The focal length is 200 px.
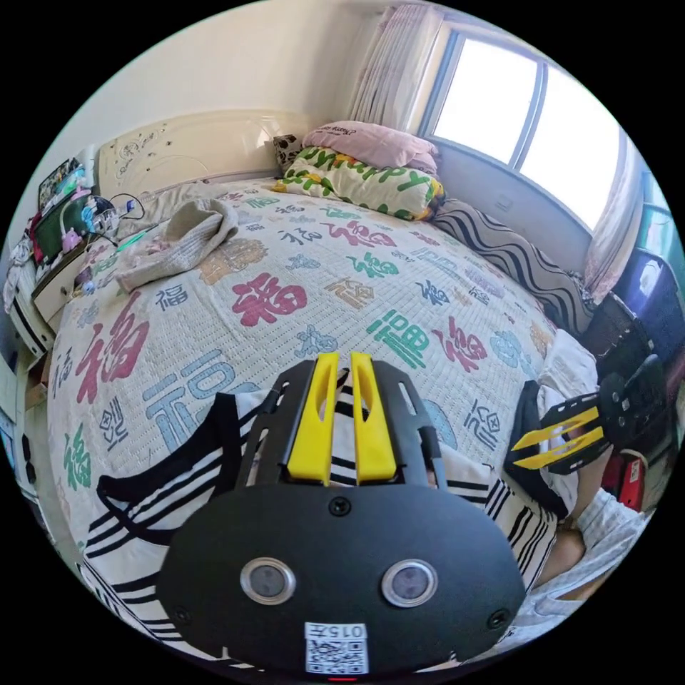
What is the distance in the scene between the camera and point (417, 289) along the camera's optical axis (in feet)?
1.335

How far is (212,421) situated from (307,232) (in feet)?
1.701

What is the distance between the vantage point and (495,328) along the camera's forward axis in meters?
0.409

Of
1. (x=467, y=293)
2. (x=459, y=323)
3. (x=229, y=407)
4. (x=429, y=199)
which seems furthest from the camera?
(x=429, y=199)

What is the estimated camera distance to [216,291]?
0.307 m

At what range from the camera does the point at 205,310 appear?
0.276 m

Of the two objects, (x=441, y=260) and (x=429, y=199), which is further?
(x=429, y=199)

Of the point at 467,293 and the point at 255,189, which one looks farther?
the point at 255,189

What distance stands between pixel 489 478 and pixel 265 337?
368mm

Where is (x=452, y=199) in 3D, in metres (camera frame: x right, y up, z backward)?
(0.602, 0.841, -0.850)

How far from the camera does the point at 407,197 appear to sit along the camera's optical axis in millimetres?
754

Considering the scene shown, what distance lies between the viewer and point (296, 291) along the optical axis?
0.339 metres

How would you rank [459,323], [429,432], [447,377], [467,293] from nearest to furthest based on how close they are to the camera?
[429,432] < [447,377] < [459,323] < [467,293]

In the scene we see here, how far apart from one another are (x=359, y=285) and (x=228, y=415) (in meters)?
0.307

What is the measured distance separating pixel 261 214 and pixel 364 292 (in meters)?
0.533

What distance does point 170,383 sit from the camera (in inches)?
7.66

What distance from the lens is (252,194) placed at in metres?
0.733

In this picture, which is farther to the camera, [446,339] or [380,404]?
[446,339]

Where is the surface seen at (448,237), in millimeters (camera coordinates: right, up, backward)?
(510, 546, -829)

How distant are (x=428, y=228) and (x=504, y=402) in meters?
0.896

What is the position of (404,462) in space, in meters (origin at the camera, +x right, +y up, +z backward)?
(0.020, -0.040, -0.061)

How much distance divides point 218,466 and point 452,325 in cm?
43.4

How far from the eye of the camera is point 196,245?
0.327 m
